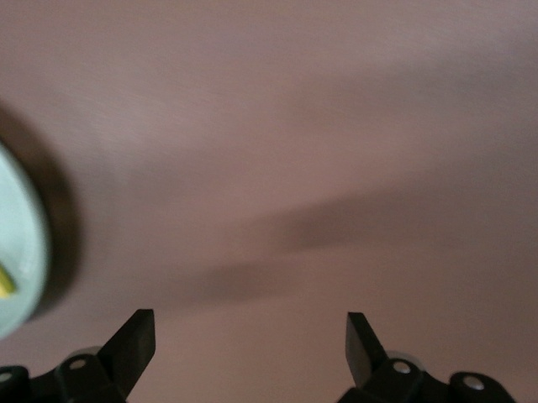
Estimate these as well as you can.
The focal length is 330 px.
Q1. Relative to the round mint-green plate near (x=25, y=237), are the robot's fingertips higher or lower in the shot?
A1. Lower.

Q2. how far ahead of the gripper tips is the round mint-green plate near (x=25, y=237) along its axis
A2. 7.2 centimeters.

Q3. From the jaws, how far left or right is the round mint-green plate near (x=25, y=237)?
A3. Left by 16.8 centimeters.

